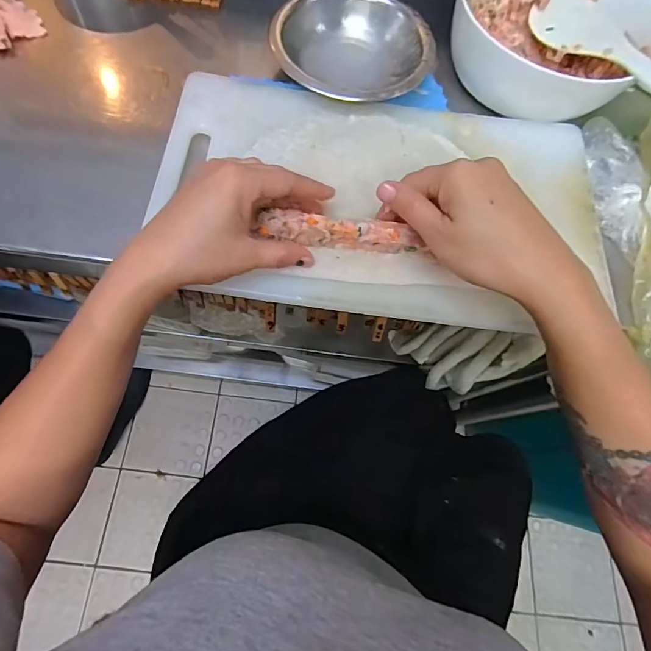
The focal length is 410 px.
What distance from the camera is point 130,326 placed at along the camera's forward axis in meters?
0.261

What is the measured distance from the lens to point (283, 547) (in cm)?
25.1

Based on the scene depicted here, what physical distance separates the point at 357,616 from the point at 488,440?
0.443 meters

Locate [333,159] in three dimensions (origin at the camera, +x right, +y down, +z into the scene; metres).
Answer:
(0.005, -0.148, 0.350)

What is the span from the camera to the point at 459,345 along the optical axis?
0.503m

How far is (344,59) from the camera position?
385 mm

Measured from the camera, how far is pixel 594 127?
382mm

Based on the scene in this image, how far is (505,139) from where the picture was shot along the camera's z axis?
0.374 meters

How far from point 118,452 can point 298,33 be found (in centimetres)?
100.5

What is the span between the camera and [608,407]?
25.9 cm

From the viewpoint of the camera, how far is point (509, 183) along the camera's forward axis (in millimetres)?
260

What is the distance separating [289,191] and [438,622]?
0.879ft

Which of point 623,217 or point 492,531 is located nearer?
point 623,217

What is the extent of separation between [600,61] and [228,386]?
977 mm

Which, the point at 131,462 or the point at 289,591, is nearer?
the point at 289,591

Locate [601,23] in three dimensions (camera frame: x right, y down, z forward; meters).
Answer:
(0.246, -0.272, 0.359)

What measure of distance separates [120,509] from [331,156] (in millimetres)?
993

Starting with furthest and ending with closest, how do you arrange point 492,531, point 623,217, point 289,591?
point 492,531
point 623,217
point 289,591

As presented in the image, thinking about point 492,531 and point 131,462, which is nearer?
point 492,531

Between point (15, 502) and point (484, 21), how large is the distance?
1.761 ft

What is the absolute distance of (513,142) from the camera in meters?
0.374

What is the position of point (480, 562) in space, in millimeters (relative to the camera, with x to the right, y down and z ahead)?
(189, 289, 559)

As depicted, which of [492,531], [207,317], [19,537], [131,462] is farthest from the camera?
[131,462]
